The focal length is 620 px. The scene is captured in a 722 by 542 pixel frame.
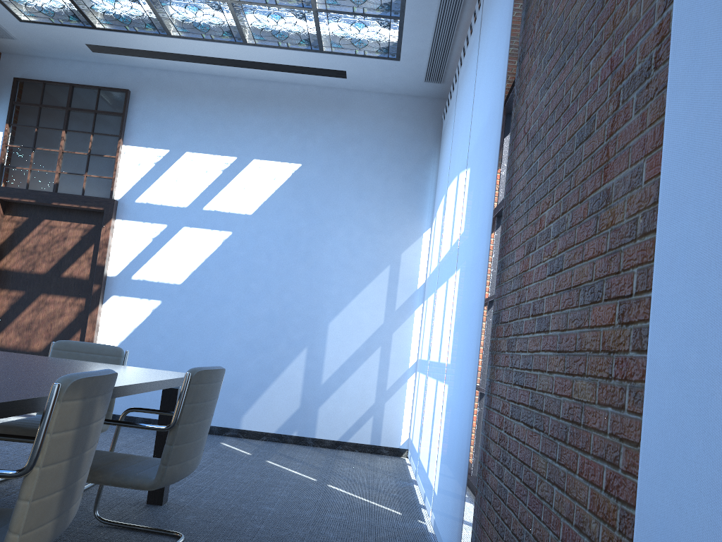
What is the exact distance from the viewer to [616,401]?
147 cm

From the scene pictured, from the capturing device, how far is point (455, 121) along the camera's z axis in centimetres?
547

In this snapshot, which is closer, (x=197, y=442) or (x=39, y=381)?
(x=39, y=381)

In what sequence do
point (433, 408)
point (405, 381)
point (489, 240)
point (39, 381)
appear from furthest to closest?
1. point (405, 381)
2. point (433, 408)
3. point (489, 240)
4. point (39, 381)

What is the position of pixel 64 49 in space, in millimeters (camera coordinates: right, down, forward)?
(-3279, -2720, 6909)

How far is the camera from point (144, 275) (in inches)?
273

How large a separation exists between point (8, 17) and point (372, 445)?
5769mm

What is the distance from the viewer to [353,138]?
23.1 feet

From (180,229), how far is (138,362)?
1.53m

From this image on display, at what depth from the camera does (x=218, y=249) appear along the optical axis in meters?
6.95

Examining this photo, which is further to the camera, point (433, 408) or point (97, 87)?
point (97, 87)

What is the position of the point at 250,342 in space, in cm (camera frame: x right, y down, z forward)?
(-121, 51, 685)

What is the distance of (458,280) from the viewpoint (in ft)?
13.3

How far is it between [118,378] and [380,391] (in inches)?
157

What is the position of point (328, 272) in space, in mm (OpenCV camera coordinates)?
(-362, -264, 6907)

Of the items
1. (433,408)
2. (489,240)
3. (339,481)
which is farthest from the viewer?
(339,481)

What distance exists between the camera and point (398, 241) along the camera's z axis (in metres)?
6.93

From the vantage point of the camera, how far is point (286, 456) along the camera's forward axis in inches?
235

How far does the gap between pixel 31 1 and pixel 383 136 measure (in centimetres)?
370

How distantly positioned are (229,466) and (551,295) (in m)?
3.83

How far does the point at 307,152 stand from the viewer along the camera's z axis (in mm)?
7033

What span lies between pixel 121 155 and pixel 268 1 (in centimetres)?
267

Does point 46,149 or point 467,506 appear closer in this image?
point 467,506
